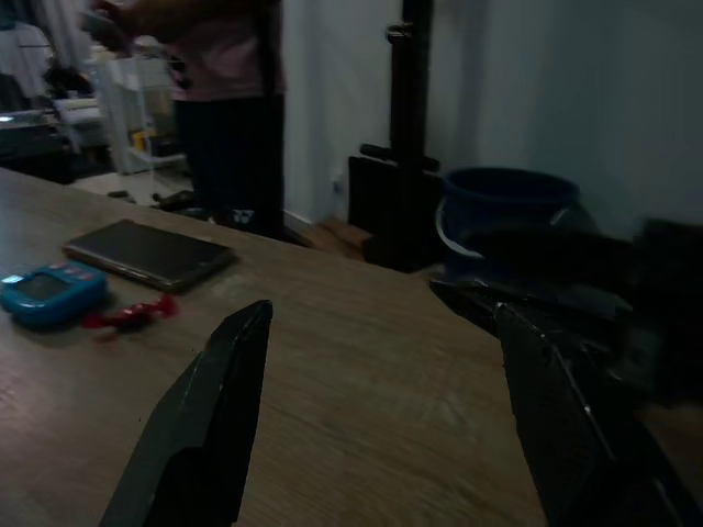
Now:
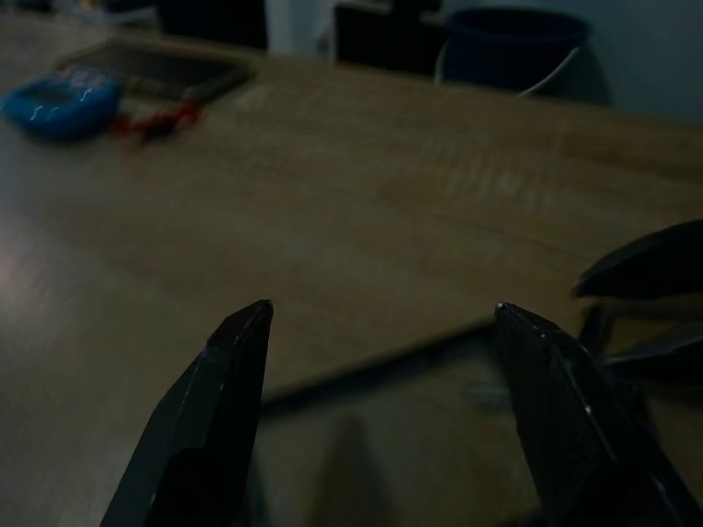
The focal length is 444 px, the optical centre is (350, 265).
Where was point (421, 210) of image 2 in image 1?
[357, 441]
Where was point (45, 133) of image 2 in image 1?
[26, 325]
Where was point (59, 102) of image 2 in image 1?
[46, 296]
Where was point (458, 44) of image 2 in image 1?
[455, 201]
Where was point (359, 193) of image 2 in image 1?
[301, 415]
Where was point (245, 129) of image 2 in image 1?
[212, 326]
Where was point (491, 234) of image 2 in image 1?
[423, 479]
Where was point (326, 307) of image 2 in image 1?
out of view
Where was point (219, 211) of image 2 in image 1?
hidden
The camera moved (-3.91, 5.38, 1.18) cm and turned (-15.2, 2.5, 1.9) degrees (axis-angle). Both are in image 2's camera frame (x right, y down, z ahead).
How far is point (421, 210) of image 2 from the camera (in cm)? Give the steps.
Same point in image 1: (357, 441)
Lens distortion: small
With the camera's turn undone = (357, 441) rotated by (15.2, -2.5, -1.9) degrees = (341, 315)
Shift in y = 315 - 210 = 105 px
Pixels from centre = 315 - 265 = 50 px
Depth = (focal length × move down - pixels from centre × move ahead) / shift = (444 × 5.38 - 50 × 1.18) / 105 = (2388.72 - 59) / 105 = 2329.72 / 105 = 22.2 cm
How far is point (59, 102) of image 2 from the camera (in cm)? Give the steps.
Same point in image 1: (46, 296)
Lens distortion: small
With the camera's turn undone = (46, 296) rotated by (15.2, -2.5, -1.9) degrees = (11, 187)
Shift in y = 187 - 102 = 85 px
Pixels from centre = 187 - 265 = -78 px
Depth = (focal length × move down - pixels from centre × move ahead) / shift = (444 × 5.38 - (-78) × 1.18) / 85 = (2388.72 - (-92.04)) / 85 = 2480.76 / 85 = 29.2 cm
